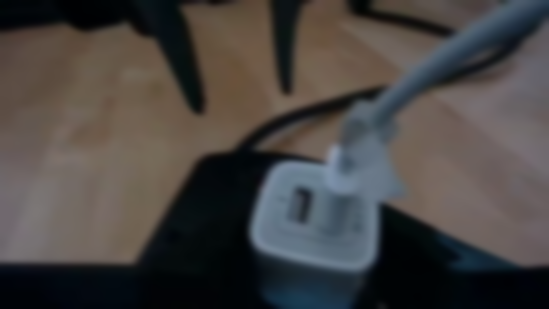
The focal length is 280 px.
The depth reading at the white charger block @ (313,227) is 73 millimeters.
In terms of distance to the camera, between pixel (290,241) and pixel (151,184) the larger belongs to pixel (151,184).
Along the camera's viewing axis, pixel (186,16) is 433 millimeters out.
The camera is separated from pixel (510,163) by 181 millimeters.
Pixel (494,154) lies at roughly 187 millimeters from the camera.
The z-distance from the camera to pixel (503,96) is 232 millimeters.
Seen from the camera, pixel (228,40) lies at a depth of 349 millimeters.
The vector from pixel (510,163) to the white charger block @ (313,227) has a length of 180 millimeters.
